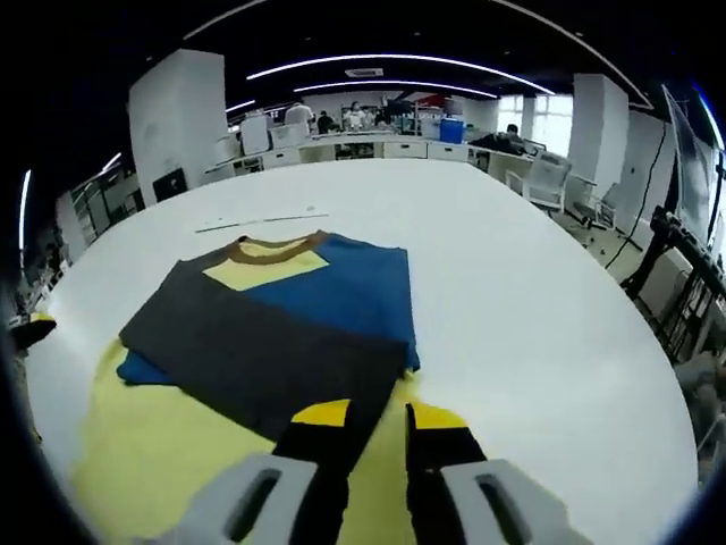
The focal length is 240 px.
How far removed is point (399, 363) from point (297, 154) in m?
2.265

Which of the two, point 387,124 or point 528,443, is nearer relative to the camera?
point 528,443

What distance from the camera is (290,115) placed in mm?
3062

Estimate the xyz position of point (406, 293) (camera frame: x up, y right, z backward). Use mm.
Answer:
(-2, 28, -205)

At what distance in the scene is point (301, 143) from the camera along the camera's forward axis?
1942 millimetres

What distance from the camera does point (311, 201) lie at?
0.438 meters

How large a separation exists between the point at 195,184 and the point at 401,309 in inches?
115.45

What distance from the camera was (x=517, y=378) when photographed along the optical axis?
0.462 ft

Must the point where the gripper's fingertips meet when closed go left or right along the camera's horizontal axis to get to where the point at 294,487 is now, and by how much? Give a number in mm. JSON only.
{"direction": "left", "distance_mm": 33}

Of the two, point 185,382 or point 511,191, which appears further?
point 511,191

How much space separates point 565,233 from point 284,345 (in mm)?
493

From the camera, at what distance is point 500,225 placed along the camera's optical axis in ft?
1.125

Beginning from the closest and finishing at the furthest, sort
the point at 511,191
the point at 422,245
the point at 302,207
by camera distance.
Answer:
the point at 422,245 < the point at 302,207 < the point at 511,191

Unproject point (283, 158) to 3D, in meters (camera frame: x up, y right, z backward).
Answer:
(1.231, -0.844, -1.862)

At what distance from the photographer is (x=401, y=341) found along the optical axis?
6.33 inches

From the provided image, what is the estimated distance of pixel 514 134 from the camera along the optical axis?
2977 mm

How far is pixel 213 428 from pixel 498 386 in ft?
0.638

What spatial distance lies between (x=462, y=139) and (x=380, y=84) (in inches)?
175.92

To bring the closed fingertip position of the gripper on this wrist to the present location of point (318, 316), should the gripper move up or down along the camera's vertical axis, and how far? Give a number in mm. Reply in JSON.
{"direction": "up", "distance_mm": 35}

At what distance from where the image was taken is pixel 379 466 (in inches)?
4.09

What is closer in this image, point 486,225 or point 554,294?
point 554,294

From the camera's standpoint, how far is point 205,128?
6.125 feet

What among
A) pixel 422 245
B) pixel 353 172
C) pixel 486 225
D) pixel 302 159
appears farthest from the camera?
pixel 302 159

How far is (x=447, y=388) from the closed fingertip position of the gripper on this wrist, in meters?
0.040

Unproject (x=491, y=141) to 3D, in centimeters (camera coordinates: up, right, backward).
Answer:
(154.2, 121.3, -189.6)

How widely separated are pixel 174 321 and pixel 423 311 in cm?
24.5

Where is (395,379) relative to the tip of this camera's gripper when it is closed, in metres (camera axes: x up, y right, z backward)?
(0.000, 0.002, -0.014)
